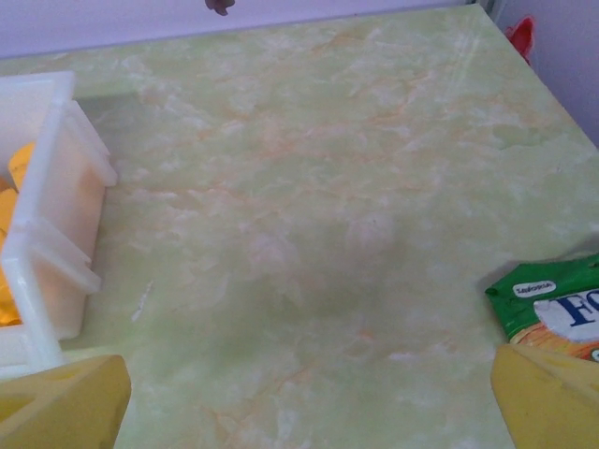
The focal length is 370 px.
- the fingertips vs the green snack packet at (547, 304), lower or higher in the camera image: lower
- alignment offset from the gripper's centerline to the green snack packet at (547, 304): 142 millimetres right, 59 millimetres down
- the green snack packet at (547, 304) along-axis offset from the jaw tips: 103 millimetres
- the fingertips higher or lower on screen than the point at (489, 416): higher
